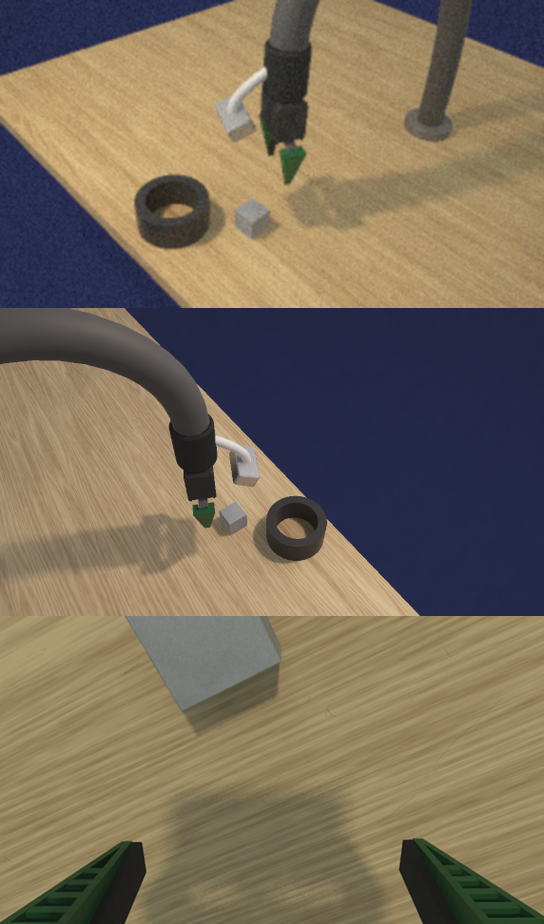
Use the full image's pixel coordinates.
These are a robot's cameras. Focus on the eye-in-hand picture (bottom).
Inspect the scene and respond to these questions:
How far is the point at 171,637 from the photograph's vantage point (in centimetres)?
13.4

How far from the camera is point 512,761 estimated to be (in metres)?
0.189

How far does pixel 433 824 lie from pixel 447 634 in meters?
0.085

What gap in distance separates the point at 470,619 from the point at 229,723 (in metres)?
0.102

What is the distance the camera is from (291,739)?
0.611ft

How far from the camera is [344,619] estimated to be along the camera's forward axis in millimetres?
166

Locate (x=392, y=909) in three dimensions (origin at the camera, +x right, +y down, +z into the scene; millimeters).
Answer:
(61, 71, 223)

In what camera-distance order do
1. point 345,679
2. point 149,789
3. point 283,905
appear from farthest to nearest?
point 283,905 > point 149,789 > point 345,679

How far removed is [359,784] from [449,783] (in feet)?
0.130

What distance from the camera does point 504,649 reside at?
17.0 cm

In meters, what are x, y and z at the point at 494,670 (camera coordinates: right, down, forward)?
(0.088, -0.040, 0.173)

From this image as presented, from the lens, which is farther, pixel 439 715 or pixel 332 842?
pixel 332 842

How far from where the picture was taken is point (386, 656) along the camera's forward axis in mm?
172

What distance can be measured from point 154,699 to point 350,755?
8.6cm

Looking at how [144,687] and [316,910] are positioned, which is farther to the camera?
[316,910]

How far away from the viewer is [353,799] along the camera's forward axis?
198 millimetres

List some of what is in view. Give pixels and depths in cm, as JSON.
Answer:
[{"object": "cube", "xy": [207, 652], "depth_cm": 13.6}]

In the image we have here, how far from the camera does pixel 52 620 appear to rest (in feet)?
0.551
